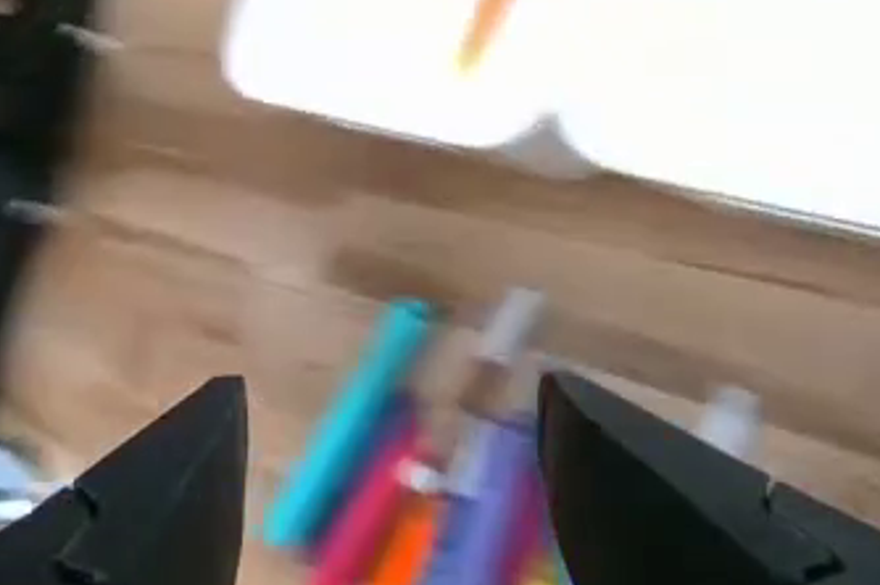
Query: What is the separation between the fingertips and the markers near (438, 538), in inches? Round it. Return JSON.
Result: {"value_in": 9}
